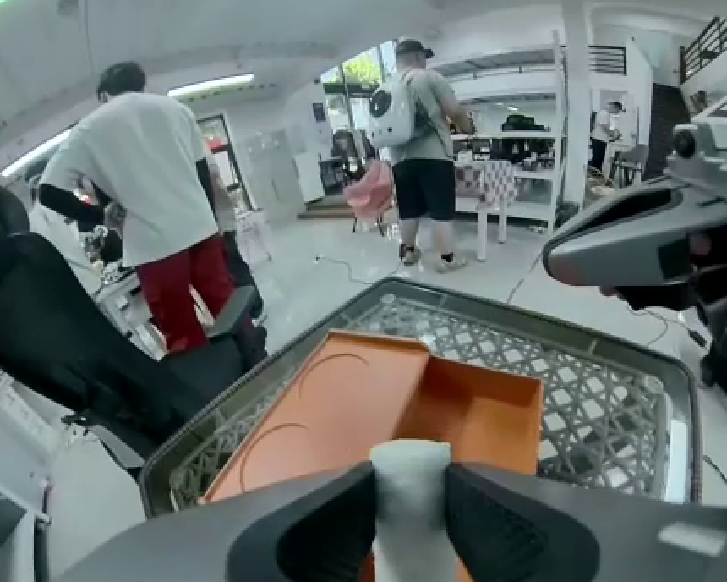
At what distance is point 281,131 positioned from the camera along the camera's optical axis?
5070 millimetres

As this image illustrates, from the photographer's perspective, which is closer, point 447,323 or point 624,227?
point 624,227

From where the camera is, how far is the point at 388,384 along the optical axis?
0.809 ft

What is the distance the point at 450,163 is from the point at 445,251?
0.67 metres

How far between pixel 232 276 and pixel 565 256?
1916 millimetres

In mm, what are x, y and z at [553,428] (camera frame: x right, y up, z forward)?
(220, -154, 219)

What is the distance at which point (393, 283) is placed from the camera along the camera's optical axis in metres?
0.58

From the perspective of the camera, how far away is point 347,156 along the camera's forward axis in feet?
20.07

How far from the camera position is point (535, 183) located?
120.23 inches

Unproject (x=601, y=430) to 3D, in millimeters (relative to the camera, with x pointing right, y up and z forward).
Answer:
(275, -153, 192)

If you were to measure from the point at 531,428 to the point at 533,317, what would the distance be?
0.785 ft

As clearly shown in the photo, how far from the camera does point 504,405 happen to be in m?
0.25

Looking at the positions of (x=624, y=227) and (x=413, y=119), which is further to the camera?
(x=413, y=119)

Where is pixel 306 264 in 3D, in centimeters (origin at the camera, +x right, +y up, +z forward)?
(-63.7, 30.1, 293.5)

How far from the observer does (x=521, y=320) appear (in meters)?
0.38

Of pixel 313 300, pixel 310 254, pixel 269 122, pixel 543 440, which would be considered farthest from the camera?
pixel 269 122

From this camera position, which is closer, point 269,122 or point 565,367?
point 565,367

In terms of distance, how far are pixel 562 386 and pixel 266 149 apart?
19.820ft

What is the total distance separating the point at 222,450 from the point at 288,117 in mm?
6322

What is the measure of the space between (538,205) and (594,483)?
3.41m

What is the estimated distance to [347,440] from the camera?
0.20m

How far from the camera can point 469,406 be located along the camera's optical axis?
261 millimetres

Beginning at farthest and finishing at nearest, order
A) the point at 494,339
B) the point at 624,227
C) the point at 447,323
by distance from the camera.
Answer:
the point at 447,323 → the point at 494,339 → the point at 624,227
